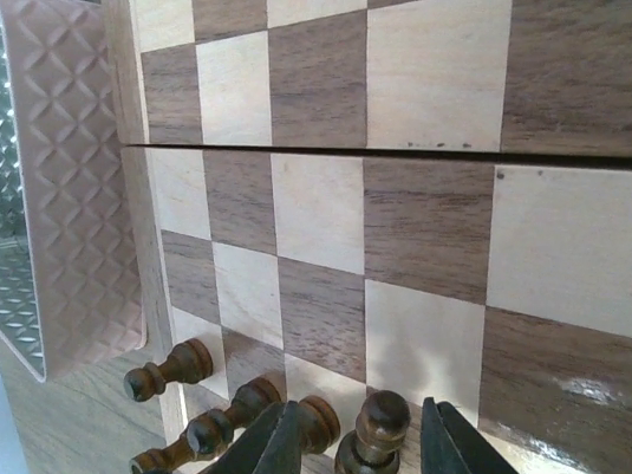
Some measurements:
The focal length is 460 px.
sideways and vertical correction to aim the gripper at the board at pixel (425,227)? In centimeters, please.
Correction is 1.4 centimetres right and 3.7 centimetres up.
Still short of the board at pixel (425,227) after the jaws advance 1 centimetre straight ahead? (Y/N)
Y
